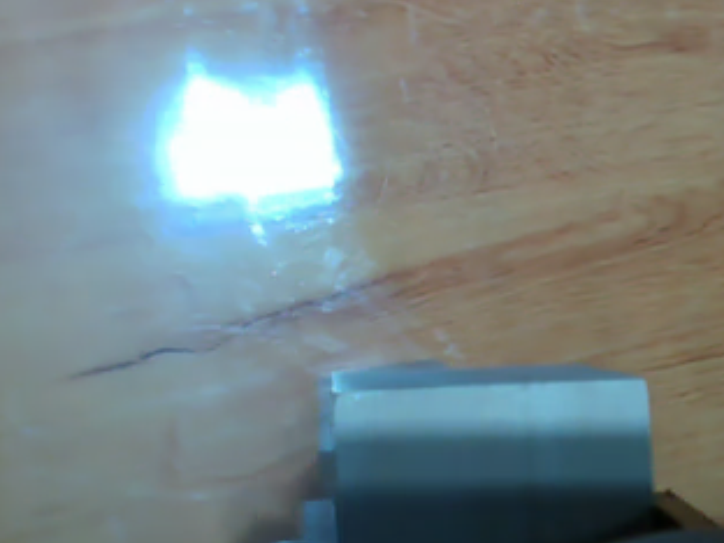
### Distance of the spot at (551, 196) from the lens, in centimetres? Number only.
50.8

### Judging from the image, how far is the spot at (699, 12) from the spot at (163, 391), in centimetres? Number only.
31.4

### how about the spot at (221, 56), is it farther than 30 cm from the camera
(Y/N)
Y

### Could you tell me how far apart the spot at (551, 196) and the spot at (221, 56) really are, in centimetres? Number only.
17.1

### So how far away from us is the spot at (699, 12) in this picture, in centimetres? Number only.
51.5

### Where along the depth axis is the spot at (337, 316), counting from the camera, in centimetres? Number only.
49.9

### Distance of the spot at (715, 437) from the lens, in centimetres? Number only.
51.3

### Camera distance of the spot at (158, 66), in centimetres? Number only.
49.4

